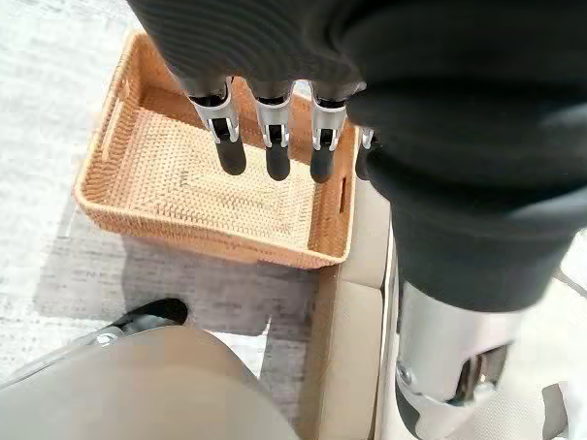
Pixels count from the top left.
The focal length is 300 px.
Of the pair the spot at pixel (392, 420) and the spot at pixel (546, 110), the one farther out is the spot at pixel (392, 420).
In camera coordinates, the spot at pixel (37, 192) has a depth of 52.3 centimeters.
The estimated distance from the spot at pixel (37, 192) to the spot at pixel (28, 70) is 25.0 centimeters.
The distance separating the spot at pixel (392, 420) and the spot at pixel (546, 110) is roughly 44.0 centimeters.
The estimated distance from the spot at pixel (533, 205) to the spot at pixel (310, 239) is 51.2 centimeters.
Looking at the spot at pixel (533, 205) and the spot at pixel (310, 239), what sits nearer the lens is the spot at pixel (533, 205).
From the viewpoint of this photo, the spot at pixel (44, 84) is 58.1 centimeters away.
